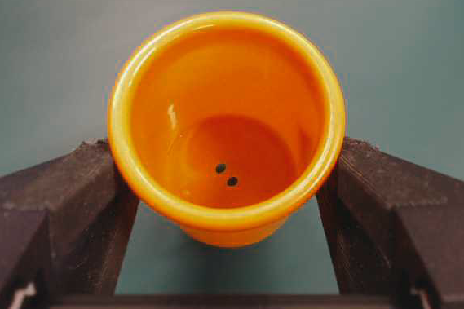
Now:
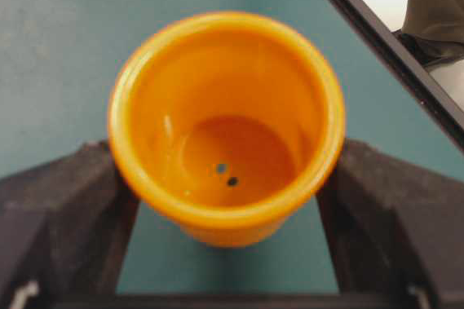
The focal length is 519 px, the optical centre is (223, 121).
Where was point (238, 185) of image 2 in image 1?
moved
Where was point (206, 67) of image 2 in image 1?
moved
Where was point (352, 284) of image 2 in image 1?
on the gripper
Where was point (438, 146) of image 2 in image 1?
out of view
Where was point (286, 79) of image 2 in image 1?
moved
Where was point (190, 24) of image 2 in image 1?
moved
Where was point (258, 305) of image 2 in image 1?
on the gripper
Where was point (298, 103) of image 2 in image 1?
moved
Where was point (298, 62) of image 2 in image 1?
moved
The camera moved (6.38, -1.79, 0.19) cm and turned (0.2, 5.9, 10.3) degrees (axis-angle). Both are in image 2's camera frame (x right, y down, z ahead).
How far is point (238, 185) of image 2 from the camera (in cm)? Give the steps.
In image 1: it moved, so can't triangulate
Depth by eye ≈ 16.5 cm
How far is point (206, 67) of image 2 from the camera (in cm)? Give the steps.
In image 1: it moved, so can't triangulate
Depth by eye ≈ 15.1 cm
